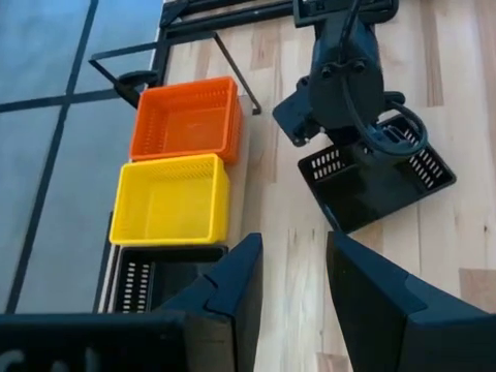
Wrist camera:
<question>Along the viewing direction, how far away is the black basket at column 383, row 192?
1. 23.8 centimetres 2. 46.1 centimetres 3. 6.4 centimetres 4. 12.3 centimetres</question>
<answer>2</answer>
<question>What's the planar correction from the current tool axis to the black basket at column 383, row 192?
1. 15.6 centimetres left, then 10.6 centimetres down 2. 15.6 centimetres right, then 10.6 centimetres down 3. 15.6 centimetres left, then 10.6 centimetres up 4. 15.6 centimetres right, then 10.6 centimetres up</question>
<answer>2</answer>
